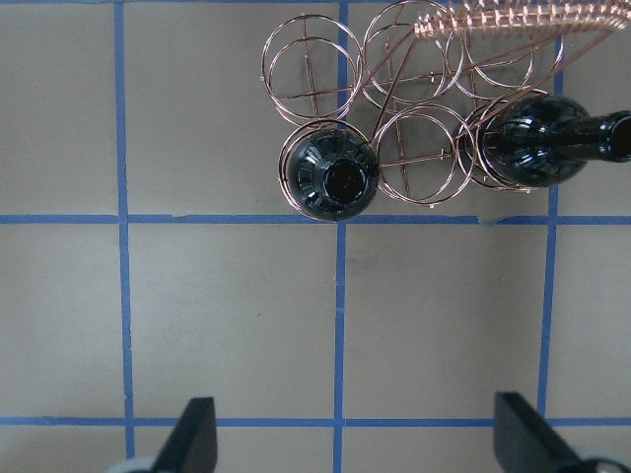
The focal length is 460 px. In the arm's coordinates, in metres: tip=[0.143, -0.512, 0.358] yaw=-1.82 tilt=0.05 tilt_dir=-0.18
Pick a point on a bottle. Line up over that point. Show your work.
Bottle: pixel (544, 138)
Going straight down, the gripper lands at: (331, 275)
Error right in the image ≈ 0.150 m
Error up in the image ≈ 0.119 m
Image right, in the arm's axes = (cos(yaw), sin(yaw)) = (cos(-1.82), sin(-1.82)) = (-0.247, -0.969)
Image up, in the arm's axes = (-sin(yaw), cos(yaw)) = (0.969, -0.247)
Move = error right * image right + error up * image up = 0.150 * (-0.247, -0.969) + 0.119 * (0.969, -0.247) = (0.078, -0.175) m
Target = tip + move = (0.143, -0.512) + (0.078, -0.175) = (0.221, -0.687) m
Length of the move = sqrt(0.078^2 + (-0.175)^2) = 0.192 m
Lined up before moving (within 0.02 m)? 0.192 >= 0.02, so no
